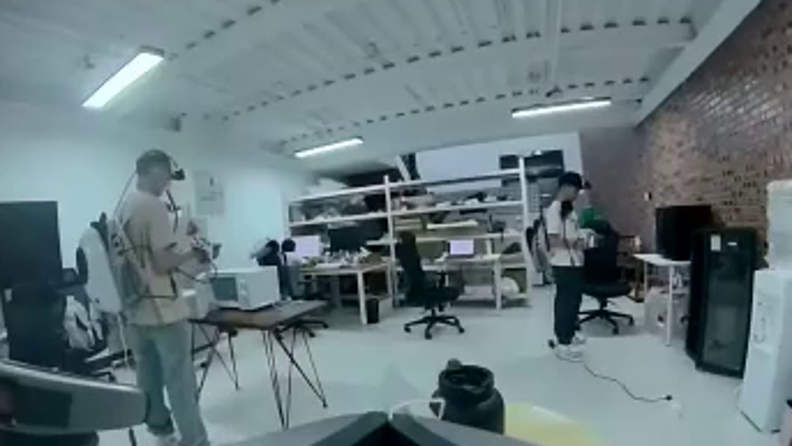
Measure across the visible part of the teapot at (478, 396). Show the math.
Actual size: about 11.5 cm
Edges: (437, 387), (505, 403)
Size in the image = sqrt((505 - 437)^2 + (403 - 387)^2) = 70 px
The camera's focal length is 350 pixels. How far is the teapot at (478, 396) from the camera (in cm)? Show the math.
Depth = focal length * actual size / size in the image = 350 * 11.5 / 70 = 57.5 cm
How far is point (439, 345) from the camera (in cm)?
337.7
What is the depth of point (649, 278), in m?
3.269
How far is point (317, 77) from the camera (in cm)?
354.2
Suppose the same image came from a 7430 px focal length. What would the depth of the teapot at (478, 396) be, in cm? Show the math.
Depth = focal length * actual size / size in the image = 7430 * 11.5 / 70 = 1220.6 cm
